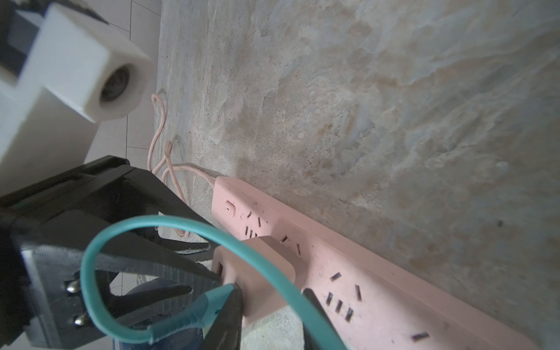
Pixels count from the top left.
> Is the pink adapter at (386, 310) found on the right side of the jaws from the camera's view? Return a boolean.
True
